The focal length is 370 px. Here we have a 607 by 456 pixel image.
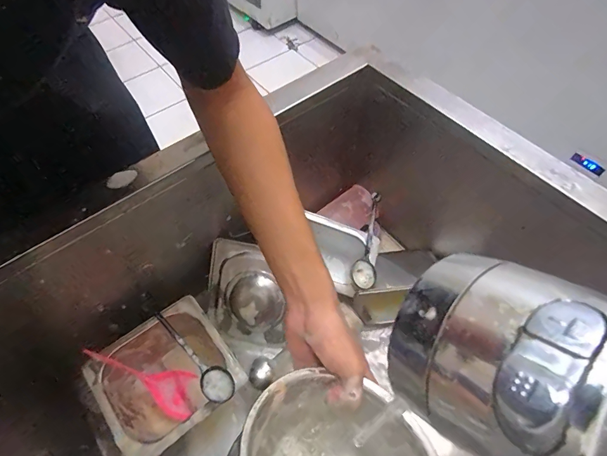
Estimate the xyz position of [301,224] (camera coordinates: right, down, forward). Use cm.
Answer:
(-0.3, -0.4, 39.4)

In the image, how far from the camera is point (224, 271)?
1.942ft

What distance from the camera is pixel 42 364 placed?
44.9cm

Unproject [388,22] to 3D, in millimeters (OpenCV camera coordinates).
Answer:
(430, -1043, 1919)

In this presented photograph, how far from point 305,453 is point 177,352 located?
314mm

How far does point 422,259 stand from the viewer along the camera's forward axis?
2.050 ft

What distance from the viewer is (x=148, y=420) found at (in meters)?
0.562

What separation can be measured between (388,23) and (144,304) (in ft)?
6.259

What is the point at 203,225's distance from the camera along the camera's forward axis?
57.6 cm

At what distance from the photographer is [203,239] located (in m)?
0.583

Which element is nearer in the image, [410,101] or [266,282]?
[410,101]

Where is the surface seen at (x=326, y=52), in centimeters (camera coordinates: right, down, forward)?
(13.0, -100.5, 215.6)

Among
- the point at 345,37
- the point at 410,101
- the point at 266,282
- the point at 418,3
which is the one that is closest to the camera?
the point at 410,101

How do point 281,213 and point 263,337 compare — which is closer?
point 281,213

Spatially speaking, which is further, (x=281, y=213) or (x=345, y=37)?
(x=345, y=37)

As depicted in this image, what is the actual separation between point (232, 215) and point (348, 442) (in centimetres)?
34.7

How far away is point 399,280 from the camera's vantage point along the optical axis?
605 mm

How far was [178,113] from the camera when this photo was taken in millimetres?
1211

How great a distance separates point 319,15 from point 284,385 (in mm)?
2212

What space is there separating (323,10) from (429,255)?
75.56 inches

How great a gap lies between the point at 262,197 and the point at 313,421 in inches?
9.83

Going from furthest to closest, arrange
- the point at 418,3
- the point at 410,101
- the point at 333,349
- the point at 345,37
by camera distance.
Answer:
the point at 345,37
the point at 418,3
the point at 410,101
the point at 333,349

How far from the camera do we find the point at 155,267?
55.9 cm
